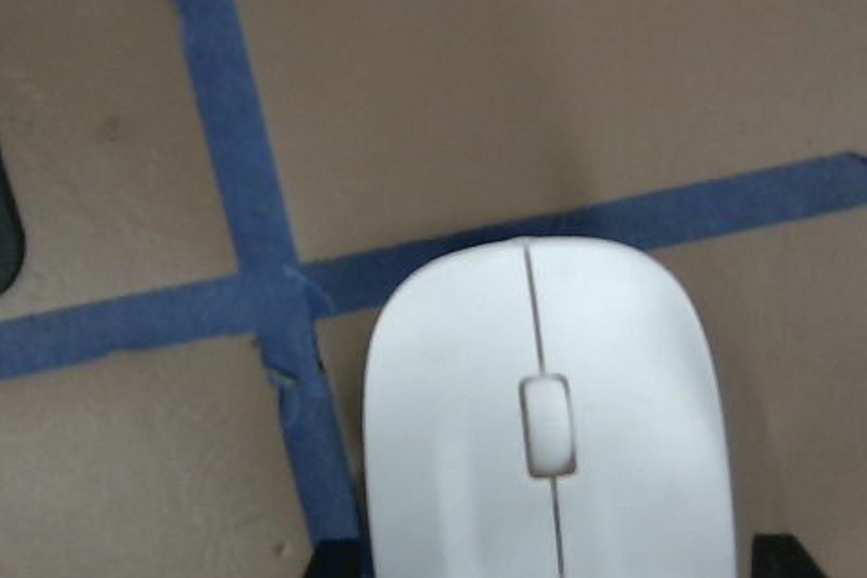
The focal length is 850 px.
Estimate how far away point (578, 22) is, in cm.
14.0
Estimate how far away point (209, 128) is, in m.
0.139
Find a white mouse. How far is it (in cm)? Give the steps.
Location: (553, 527)
Opposite edges: (369, 478), (727, 469)
Size in pixels = √((727 − 369)² + (478 − 469)²) = 358 px
True size ≈ 5.7 cm
Depth = focal length × true size / size in pixels = 850 × 5.7 / 358 = 13.5 cm
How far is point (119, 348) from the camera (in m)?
0.145
